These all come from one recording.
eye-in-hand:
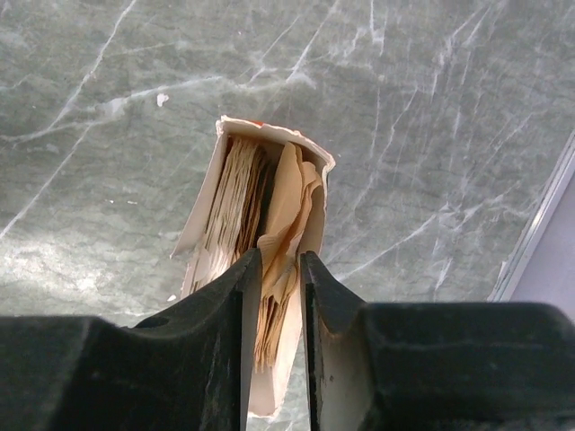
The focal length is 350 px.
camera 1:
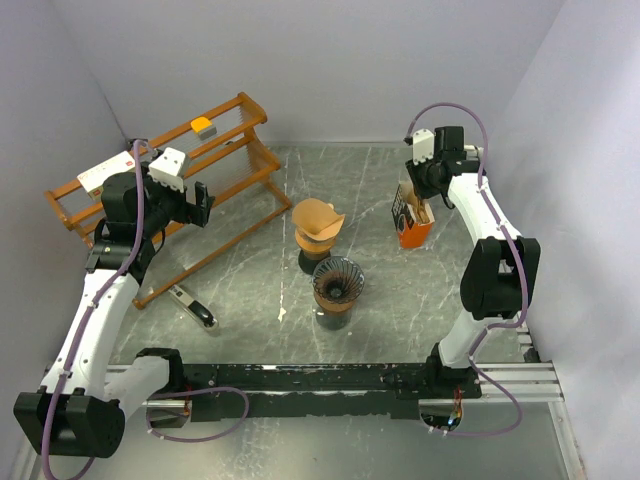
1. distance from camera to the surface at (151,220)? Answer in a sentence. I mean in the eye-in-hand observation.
It's about 27.7 centimeters away.
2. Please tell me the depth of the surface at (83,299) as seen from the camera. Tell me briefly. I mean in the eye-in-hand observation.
Somewhere near 28.0 centimeters.
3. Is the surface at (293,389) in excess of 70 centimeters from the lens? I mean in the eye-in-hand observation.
nope
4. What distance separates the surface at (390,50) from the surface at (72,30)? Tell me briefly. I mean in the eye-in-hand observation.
Approximately 23.5 centimeters.
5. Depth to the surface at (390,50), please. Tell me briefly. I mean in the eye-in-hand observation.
About 28.1 centimeters.
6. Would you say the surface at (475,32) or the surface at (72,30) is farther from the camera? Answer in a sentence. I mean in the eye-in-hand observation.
The surface at (475,32) is deeper.
